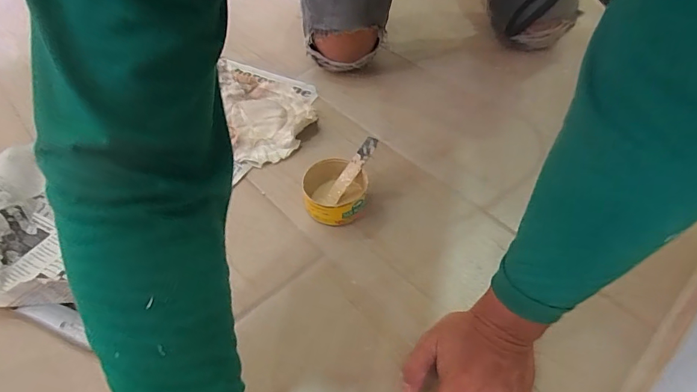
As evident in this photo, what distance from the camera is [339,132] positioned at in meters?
0.66

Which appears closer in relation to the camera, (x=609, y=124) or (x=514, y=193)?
(x=609, y=124)

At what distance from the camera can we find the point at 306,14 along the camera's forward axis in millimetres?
694

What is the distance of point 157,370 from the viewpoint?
24.7 centimetres

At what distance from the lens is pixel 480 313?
409mm

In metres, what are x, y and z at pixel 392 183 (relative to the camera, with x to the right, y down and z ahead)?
(0.062, -0.019, 0.591)

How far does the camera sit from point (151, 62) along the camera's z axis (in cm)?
22.0

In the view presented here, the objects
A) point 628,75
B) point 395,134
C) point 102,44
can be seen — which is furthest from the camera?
point 395,134

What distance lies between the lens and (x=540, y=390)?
1.388 feet

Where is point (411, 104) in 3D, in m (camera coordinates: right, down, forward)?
(0.107, -0.155, 0.703)

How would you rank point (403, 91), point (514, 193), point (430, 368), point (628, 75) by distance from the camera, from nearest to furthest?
point (628, 75) < point (430, 368) < point (514, 193) < point (403, 91)

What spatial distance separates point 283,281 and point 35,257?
1.013ft

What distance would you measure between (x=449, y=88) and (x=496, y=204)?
0.930 ft

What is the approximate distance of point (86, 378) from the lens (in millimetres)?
415

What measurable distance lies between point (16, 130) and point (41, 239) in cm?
25.8

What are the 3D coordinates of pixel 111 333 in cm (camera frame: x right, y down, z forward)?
(-14.3, 8.3, 24.6)

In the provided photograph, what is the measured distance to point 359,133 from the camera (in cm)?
65.6

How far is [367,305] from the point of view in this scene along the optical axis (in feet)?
1.52

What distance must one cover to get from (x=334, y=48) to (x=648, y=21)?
544 millimetres

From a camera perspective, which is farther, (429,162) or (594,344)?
(429,162)

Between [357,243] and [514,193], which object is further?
[514,193]

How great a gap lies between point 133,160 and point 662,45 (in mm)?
289

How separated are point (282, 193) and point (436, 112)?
30.1cm
